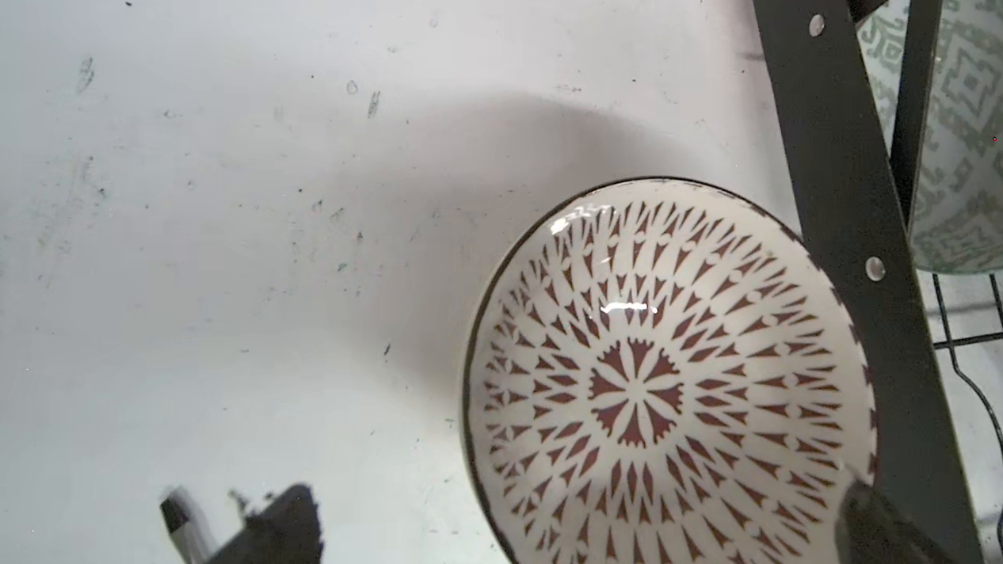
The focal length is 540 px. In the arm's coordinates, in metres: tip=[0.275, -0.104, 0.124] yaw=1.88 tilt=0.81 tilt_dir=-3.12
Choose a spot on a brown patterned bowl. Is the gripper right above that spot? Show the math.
Brown patterned bowl: at (670, 394)
Where the gripper would land: (513, 467)
Error right in the picture ≈ 0.059 m
Error up in the picture ≈ 0.016 m
Picture right, in the arm's axes = (cos(yaw), sin(yaw)) = (cos(1.88), sin(1.88)) = (-0.304, 0.953)
Picture up, in the arm's axes = (-sin(yaw), cos(yaw)) = (-0.953, -0.304)
Move = error right · picture right + error up · picture up = 0.059 · (-0.304, 0.953) + 0.016 · (-0.953, -0.304) = (-0.033, 0.051) m
New position = tip + move = (0.275, -0.104) + (-0.033, 0.051) = (0.242, -0.053) m
Distance to move = √((-0.033)² + 0.051²) = 0.061 m
Lined up (within 0.02 m)? 0.061 ≥ 0.02, so no
